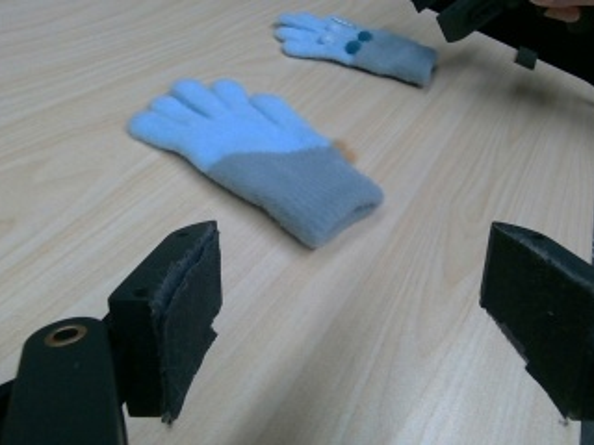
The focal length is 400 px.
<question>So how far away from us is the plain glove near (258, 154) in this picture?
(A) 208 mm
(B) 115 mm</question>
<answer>(A)</answer>
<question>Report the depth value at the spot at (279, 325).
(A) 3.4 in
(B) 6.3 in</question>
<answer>(B)</answer>
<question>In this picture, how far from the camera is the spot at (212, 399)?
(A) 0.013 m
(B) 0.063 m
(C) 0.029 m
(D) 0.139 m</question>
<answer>(D)</answer>
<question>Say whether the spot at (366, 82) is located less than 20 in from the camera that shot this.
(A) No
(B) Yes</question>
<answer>(B)</answer>
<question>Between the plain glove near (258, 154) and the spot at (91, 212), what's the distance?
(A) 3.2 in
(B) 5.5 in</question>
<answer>(A)</answer>
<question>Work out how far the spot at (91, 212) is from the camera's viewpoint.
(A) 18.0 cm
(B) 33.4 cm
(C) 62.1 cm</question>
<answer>(A)</answer>
